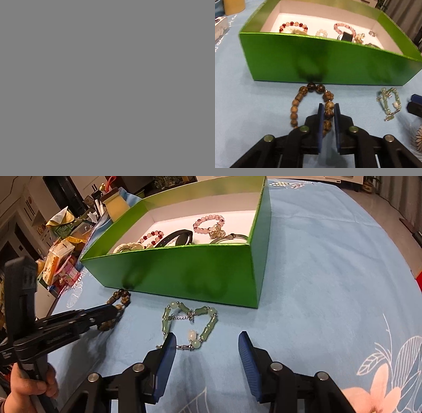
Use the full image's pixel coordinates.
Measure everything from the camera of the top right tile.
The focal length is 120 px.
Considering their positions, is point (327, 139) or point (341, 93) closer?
point (327, 139)

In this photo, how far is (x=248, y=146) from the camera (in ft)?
0.313

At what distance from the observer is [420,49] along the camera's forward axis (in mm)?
1475

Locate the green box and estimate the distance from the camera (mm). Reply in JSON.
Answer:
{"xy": [328, 65], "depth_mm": 126}

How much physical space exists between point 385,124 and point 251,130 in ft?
0.584

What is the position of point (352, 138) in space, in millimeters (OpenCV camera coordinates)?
(23, 39, 73)

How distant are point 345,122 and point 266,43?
9.6cm

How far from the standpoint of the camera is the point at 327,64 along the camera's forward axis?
12.6cm

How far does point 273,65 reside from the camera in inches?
4.65

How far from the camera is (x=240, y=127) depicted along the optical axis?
104mm

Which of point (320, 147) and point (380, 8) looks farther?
point (380, 8)

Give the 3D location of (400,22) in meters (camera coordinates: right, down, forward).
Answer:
(1.722, -1.299, 1.755)

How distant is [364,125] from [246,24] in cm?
18.1

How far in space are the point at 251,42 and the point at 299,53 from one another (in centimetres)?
4.9

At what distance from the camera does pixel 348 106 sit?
150 millimetres

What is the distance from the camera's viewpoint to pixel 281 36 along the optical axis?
88 millimetres

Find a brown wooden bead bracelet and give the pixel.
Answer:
(297, 103)

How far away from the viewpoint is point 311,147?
0.222 feet

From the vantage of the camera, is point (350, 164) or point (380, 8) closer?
point (350, 164)
